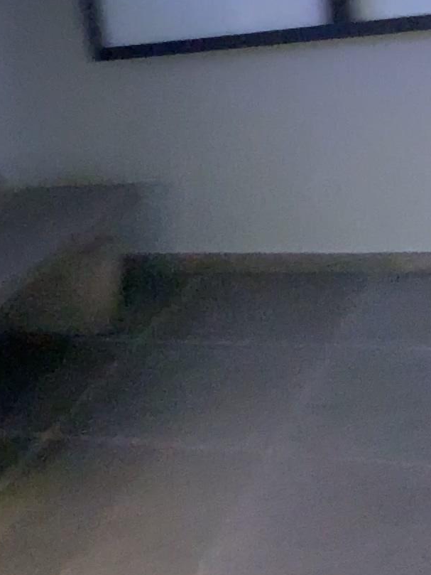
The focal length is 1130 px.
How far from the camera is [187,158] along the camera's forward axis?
170 inches

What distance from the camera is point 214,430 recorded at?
320cm

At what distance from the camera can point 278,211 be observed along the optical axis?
4.27 metres

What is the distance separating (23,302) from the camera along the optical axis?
12.7 ft

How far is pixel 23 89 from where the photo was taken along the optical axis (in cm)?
429

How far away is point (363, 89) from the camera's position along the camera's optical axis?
403 centimetres

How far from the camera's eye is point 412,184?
13.3 feet

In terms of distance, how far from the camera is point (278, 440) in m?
3.10

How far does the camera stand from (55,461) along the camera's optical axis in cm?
313

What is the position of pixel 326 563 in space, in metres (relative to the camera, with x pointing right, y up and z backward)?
(0.24, -0.60, -2.53)

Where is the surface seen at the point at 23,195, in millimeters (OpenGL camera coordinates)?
(-710, 339, -4128)
